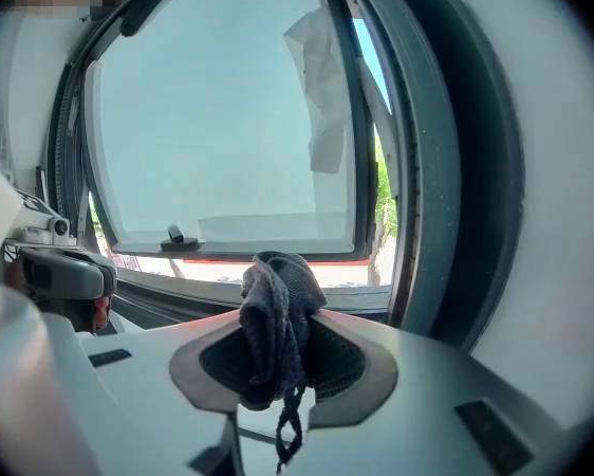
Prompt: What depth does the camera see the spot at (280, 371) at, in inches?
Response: About 2.9 in from the camera.

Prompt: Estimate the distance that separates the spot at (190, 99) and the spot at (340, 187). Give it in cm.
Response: Just about 34.1 cm.

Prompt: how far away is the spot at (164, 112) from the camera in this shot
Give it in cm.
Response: I'd estimate 22.6 cm.

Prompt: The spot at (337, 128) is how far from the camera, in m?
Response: It's about 0.148 m away.

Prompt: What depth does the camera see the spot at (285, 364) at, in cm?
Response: It's about 7.5 cm away.

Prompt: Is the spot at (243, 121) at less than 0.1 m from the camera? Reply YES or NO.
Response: NO

